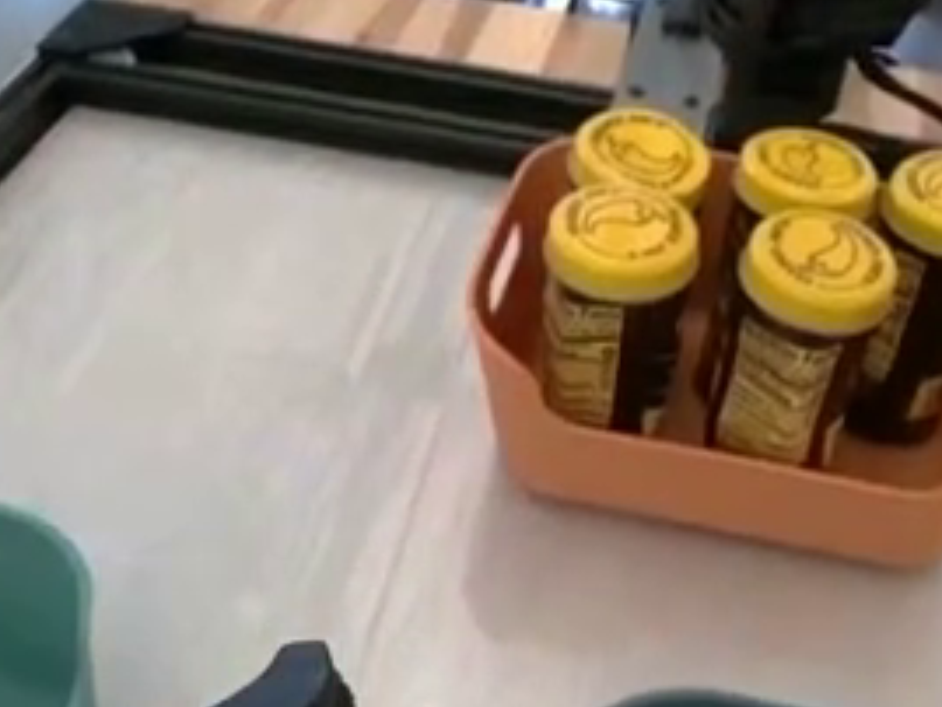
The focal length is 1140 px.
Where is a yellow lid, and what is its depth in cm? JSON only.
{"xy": [817, 257], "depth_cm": 36.2}
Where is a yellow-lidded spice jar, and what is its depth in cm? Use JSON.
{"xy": [621, 232], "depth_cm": 36.5}
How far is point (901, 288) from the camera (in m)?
0.410
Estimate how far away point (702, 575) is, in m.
0.417
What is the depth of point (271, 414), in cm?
45.1
